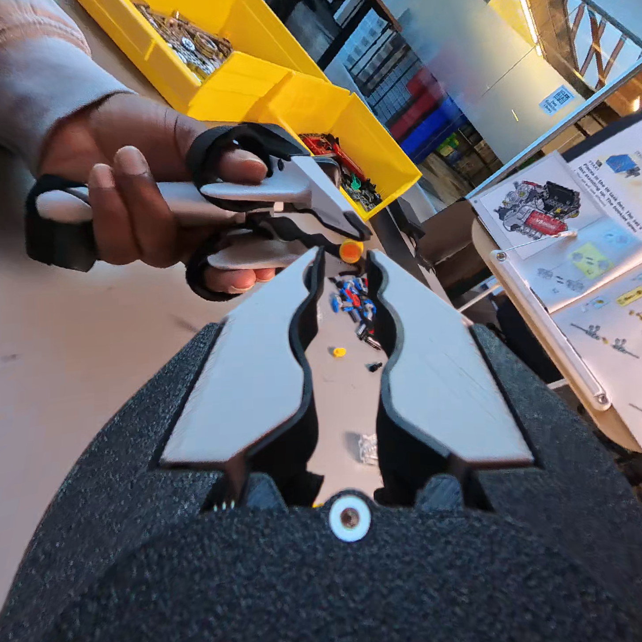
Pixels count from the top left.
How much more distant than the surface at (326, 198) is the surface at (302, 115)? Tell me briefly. 401 millimeters behind.
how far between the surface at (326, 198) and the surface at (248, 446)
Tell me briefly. About 122 millimeters apart.
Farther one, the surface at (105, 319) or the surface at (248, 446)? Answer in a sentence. My answer is the surface at (105, 319).
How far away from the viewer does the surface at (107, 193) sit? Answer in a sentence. Its depth is about 177 millimeters.
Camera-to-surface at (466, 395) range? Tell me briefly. 75 millimeters or so.
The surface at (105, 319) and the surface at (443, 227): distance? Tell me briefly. ~2404 millimeters
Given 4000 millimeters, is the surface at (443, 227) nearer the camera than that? yes
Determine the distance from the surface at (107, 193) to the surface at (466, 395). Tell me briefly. Roughly 186 millimeters in a straight line.
